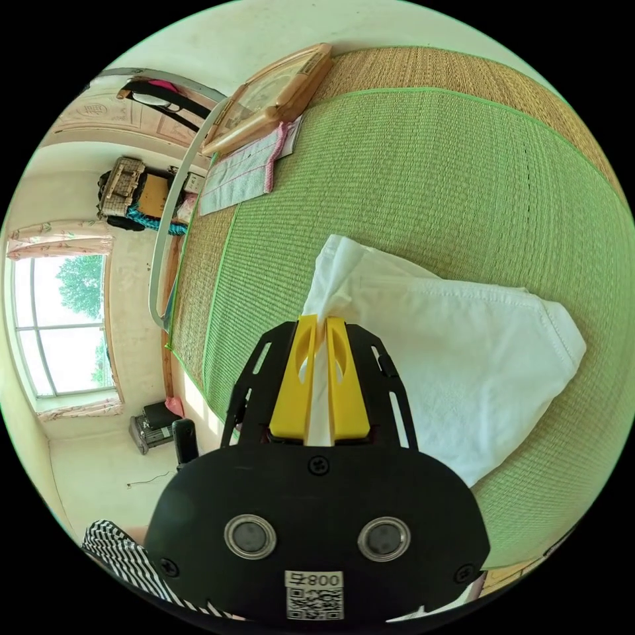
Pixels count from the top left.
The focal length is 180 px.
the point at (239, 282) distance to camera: 0.30 m
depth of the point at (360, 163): 0.17 m
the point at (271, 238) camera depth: 0.25 m
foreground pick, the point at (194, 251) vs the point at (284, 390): the point at (284, 390)
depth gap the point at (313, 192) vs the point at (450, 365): 0.07 m
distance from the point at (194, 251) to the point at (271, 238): 0.32 m
